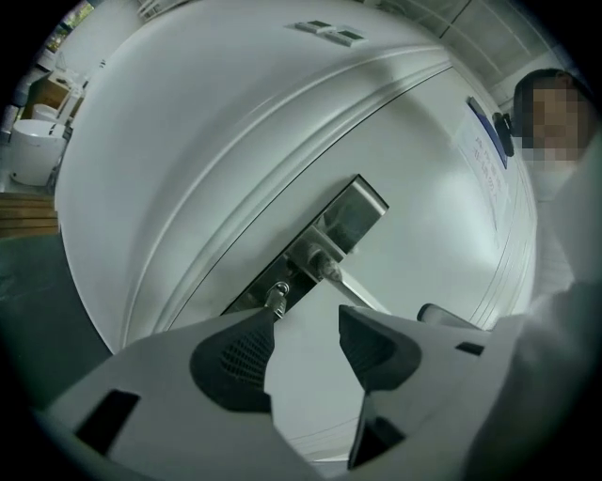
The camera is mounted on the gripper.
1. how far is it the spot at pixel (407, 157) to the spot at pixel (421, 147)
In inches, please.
2.0
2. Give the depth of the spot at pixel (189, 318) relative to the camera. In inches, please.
7.8
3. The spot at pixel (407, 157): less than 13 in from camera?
yes
